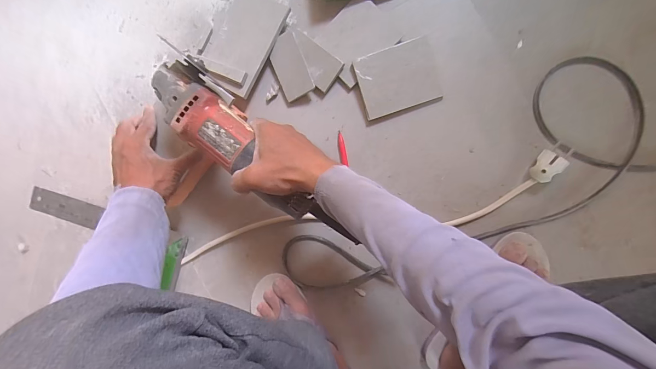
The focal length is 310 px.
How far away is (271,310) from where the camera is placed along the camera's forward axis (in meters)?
0.50

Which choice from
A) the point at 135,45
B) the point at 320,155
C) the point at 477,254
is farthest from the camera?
the point at 135,45

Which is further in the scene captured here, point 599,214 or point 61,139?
point 61,139

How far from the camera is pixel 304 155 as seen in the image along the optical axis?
1.047 ft

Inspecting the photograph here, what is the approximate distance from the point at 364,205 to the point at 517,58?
35.1cm

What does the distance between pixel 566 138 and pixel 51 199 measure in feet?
2.78

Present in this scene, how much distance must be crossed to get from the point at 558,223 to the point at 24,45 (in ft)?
3.06

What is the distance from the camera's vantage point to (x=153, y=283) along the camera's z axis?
1.174ft

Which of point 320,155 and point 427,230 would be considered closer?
point 427,230

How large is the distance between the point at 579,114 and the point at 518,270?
31.6 cm

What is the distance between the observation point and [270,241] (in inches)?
20.55

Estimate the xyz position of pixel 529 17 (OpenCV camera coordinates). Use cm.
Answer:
(28.9, -24.0, 42.8)

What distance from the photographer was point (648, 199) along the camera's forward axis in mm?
423

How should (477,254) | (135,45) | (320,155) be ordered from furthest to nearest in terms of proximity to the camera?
(135,45) → (320,155) → (477,254)

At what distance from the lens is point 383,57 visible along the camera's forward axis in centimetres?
45.0

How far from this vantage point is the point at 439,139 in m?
0.47

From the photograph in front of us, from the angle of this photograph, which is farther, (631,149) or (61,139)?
(61,139)

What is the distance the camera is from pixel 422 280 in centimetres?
25.4

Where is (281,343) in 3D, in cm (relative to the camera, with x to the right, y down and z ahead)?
(-4.3, 14.7, 28.7)

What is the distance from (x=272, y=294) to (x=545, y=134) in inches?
18.79

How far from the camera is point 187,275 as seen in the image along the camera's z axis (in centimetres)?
53.9

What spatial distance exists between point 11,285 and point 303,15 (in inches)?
28.16

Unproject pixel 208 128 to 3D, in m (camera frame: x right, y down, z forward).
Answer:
(-0.136, -0.064, 0.353)
